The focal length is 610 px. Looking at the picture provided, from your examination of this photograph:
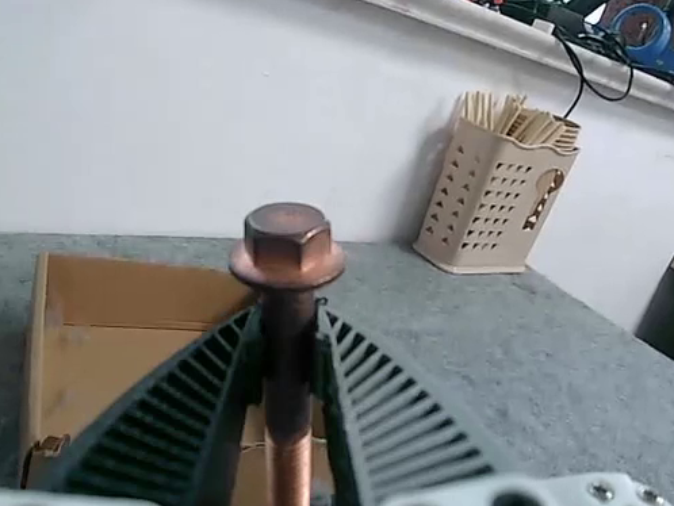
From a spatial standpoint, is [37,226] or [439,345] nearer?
[37,226]

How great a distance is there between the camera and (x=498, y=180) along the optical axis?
64.4 centimetres

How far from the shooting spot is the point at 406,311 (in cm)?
56.1

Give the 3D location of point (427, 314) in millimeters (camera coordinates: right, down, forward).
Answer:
(83, 57, 572)

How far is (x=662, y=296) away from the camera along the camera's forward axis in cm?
113.2

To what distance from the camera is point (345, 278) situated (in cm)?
58.6

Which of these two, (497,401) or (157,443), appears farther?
(497,401)

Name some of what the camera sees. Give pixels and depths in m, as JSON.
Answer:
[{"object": "copper-coloured hex-head bolt", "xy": [287, 359], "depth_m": 0.118}]

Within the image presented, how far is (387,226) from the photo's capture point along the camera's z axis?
0.70 metres

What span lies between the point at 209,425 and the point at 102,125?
1.372 feet

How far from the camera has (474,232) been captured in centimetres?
66.6

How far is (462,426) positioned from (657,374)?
1.994ft

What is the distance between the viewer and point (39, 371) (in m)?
0.26

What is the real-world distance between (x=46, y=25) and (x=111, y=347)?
0.23 metres

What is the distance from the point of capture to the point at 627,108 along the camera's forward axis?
31.24 inches

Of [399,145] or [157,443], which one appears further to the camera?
[399,145]

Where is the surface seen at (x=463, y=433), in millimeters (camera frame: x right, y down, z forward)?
(19, 27, 92)

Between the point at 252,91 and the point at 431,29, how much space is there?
0.20m
